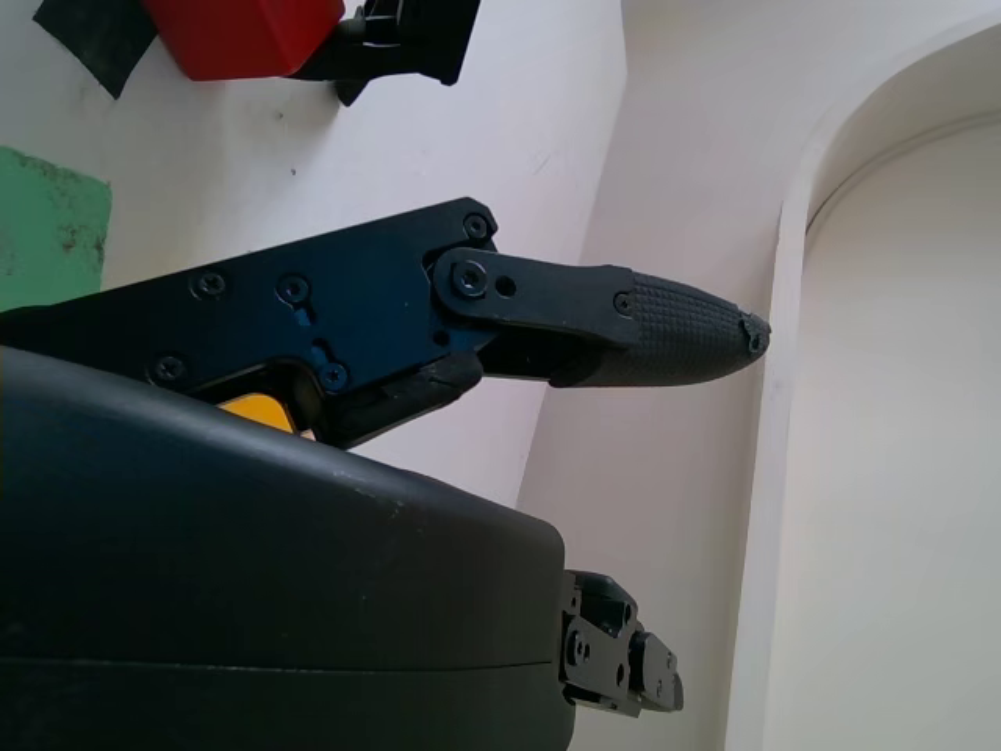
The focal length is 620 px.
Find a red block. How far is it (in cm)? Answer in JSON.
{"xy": [221, 39], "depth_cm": 20.2}
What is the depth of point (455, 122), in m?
0.431
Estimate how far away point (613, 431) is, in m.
0.846
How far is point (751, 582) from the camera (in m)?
0.664
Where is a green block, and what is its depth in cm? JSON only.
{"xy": [53, 207], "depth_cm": 13.7}
